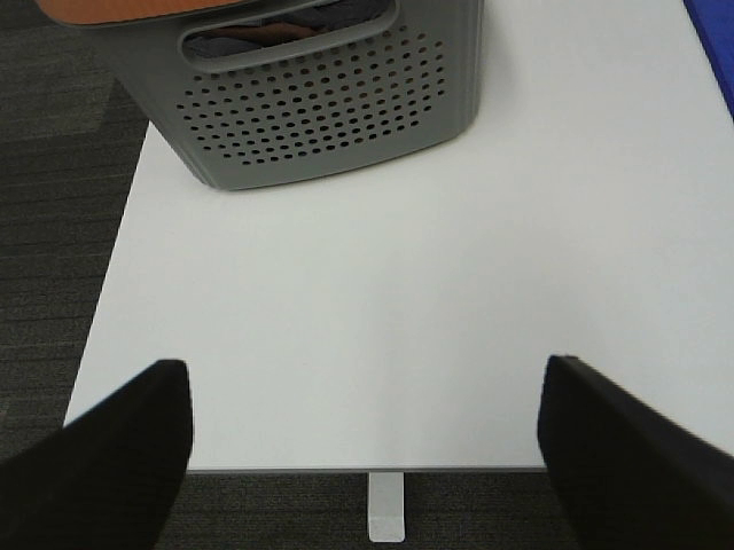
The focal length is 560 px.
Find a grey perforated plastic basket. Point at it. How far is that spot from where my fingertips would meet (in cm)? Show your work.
Where the fingertips would meet: pixel (364, 398), depth ≈ 12.1 cm
Grey perforated plastic basket: pixel (371, 92), depth ≈ 36.1 cm
Forward = object depth - fingertip depth = 36.1 - 12.1 = 24.0 cm
Right of the fingertips ≈ 0.4 cm
Down from the fingertips ≈ -13.2 cm
Straight-line distance = sqrt(forward^2 + right^2 + down^2) = sqrt(24.0^2 + 0.4^2 + (-13.2)^2) = 27.4 cm
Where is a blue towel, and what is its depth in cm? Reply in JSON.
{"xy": [712, 20], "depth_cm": 44.9}
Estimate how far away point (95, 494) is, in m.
0.080
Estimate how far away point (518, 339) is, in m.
0.346
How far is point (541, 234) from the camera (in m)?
0.379
